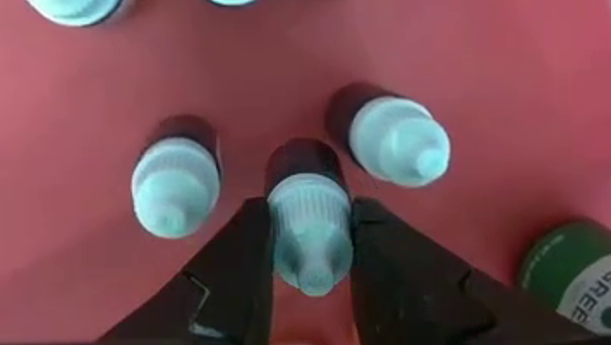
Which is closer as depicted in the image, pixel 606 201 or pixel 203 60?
pixel 203 60

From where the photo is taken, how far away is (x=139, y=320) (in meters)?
0.06

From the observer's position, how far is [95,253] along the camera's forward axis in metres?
0.15

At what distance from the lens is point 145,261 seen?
0.494 feet

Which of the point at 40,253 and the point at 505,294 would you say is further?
the point at 40,253

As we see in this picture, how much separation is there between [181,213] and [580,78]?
0.389ft

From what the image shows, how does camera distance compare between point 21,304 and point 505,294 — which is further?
point 21,304

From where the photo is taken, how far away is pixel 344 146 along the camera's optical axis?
0.465 ft

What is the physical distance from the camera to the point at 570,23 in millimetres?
153

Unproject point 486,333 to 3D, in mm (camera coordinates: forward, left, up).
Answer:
(63, -20, -17)

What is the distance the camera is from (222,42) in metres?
0.14

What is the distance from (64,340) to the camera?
0.15m

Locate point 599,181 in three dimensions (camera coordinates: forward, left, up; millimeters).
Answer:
(168, -85, -2)

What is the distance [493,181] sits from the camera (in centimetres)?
16.2

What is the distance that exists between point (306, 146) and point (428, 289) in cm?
6.5

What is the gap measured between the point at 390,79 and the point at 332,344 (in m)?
0.08

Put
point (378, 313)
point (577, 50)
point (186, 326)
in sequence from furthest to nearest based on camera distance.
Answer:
point (577, 50), point (378, 313), point (186, 326)

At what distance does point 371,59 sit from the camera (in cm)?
14.6

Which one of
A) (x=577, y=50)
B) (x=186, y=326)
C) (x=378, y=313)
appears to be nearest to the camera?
(x=186, y=326)

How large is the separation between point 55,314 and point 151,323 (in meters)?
0.10

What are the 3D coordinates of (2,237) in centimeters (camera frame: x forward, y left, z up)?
(14.2, 7.9, -1.7)

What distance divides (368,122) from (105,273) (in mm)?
84

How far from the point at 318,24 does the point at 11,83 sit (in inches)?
3.06
